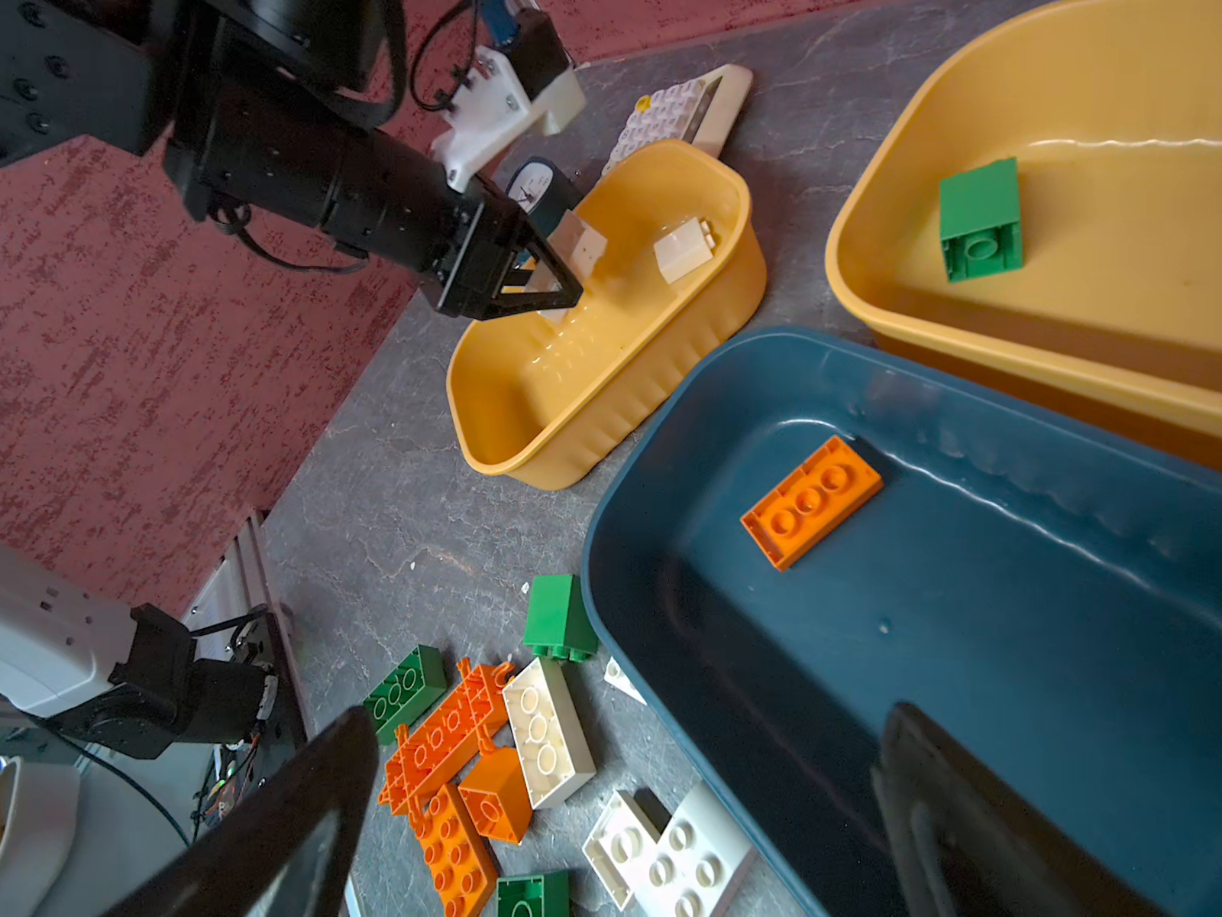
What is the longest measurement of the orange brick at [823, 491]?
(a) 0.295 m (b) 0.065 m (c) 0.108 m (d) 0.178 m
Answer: b
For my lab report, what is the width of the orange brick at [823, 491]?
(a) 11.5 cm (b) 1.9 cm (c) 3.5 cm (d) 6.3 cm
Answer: c
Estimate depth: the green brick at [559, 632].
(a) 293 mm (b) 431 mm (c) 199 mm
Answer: a
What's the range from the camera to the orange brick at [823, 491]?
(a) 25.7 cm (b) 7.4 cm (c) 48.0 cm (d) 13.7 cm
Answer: a
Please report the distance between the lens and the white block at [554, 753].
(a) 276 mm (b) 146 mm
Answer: a
